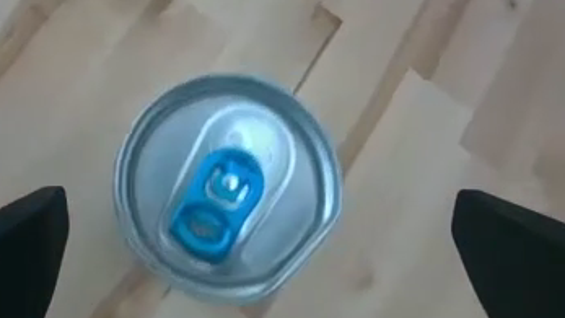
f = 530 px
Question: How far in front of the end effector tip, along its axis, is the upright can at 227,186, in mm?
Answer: 7

